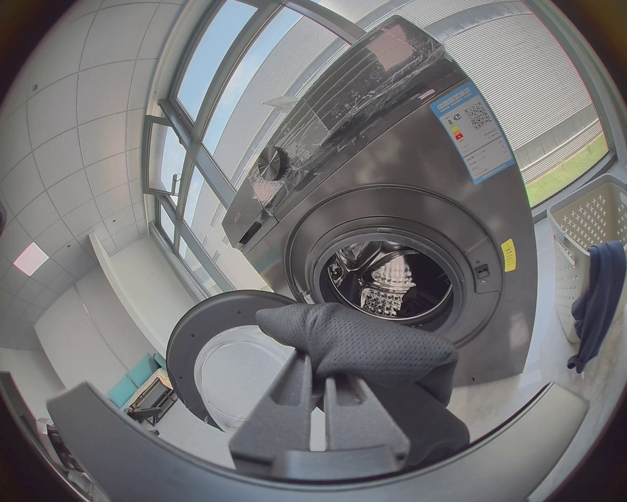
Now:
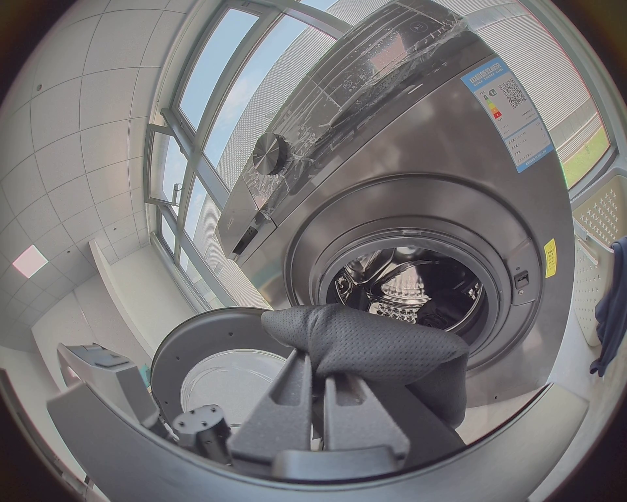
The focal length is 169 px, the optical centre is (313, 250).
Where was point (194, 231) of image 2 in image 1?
[191, 219]
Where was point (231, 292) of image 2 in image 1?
[229, 279]
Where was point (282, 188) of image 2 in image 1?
[283, 192]
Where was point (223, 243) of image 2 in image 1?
[228, 234]
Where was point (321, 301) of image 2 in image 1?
[315, 284]
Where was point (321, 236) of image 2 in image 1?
[314, 231]
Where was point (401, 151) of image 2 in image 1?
[378, 167]
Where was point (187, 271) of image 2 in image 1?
[186, 259]
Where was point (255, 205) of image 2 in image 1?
[260, 204]
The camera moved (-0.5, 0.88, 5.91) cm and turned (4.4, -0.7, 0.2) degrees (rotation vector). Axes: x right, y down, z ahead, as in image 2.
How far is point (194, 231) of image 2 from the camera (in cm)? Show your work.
In image 1: (191, 219)
Lens distortion: too large to triangulate
Estimated depth ~ 216.4 cm
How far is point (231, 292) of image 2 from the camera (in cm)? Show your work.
In image 1: (229, 279)
Lens distortion: too large to triangulate
Estimated depth ~ 241.5 cm
